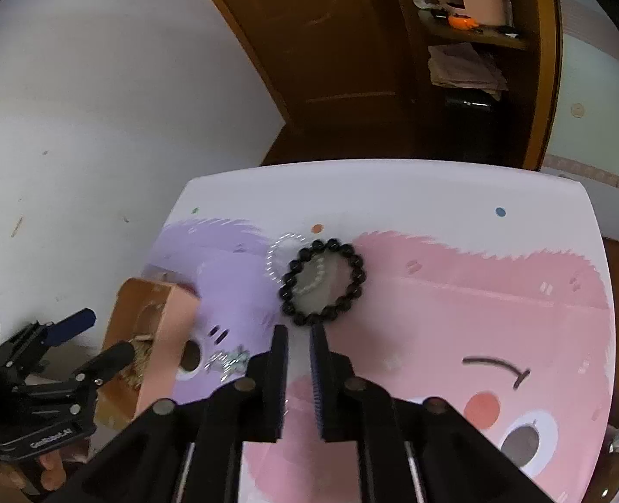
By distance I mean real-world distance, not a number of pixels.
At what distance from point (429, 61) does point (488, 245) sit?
3.641 ft

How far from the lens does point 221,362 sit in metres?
0.26

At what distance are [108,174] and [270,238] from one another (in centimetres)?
77.0

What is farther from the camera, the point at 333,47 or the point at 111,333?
the point at 333,47

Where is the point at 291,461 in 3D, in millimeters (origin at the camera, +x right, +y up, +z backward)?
(-14, -189, -183)

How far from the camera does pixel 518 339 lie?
17.1 centimetres

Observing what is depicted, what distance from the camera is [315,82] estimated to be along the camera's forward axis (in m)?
1.29

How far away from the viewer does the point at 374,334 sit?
22.4 cm

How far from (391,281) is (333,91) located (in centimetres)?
143.3

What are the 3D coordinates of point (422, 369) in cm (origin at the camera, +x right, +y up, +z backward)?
(9.6, -9.8, -19.4)

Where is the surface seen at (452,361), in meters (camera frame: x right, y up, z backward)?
(0.123, -0.091, -0.187)

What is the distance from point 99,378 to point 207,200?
1.135ft

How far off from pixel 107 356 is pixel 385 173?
34.0cm

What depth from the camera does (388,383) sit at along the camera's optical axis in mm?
197

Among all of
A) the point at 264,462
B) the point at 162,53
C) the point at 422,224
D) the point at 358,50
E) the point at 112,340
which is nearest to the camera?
the point at 264,462

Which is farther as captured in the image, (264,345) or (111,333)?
(111,333)

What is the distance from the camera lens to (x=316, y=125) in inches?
61.67

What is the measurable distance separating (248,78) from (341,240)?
4.542 ft

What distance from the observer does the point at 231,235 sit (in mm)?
350

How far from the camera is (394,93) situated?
120.9 cm

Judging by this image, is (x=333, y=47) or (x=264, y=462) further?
(x=333, y=47)

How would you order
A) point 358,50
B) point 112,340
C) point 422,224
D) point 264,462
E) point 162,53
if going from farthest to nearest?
point 358,50 > point 162,53 > point 112,340 > point 422,224 > point 264,462

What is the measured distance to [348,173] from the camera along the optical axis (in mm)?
333
